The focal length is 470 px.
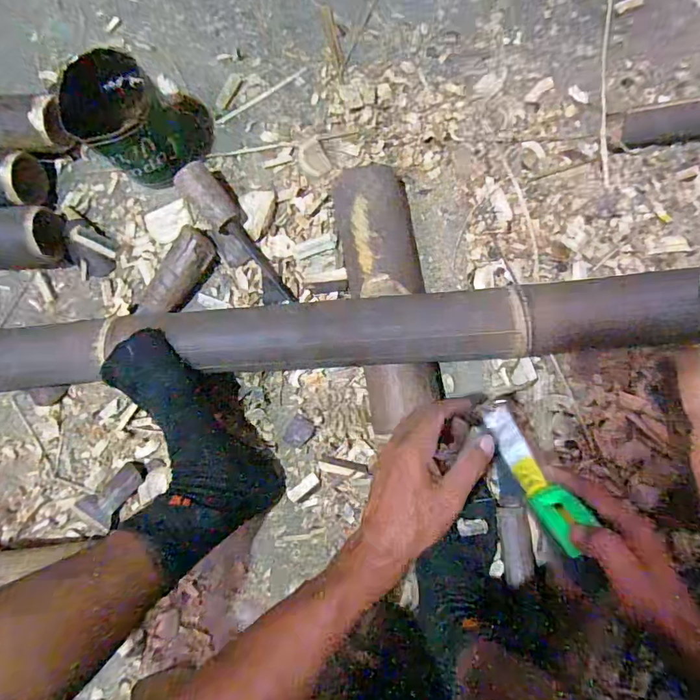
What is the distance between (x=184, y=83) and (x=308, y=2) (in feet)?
0.60

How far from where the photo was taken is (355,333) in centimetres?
49.8

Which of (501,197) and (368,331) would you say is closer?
(368,331)

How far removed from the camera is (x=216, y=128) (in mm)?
581

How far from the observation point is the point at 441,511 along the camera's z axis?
0.38 m

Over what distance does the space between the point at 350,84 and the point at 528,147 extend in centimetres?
22.5

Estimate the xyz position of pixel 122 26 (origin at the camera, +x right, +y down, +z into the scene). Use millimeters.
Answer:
(-289, -411, 596)

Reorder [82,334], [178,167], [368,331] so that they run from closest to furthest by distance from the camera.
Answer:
[368,331]
[178,167]
[82,334]

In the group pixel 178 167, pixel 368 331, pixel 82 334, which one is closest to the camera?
pixel 368 331

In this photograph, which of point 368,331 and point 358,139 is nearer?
point 368,331

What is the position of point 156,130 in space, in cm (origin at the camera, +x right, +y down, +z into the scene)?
(-21.5, -24.4, 52.2)

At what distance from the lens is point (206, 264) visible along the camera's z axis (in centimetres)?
57.0

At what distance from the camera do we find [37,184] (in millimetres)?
583

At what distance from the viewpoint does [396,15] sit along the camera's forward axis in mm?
563

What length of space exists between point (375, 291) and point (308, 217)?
0.14 m

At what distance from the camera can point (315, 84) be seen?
0.57 m

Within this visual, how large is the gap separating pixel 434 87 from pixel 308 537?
559mm

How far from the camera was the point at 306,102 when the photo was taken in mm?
572

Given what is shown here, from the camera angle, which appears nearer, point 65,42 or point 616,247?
point 616,247

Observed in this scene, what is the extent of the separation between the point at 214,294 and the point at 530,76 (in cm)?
45.4

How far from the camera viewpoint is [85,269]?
59.6 centimetres

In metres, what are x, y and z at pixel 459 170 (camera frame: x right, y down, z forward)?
(0.128, -0.210, 0.550)

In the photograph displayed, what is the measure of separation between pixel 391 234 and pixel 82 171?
40.9 cm
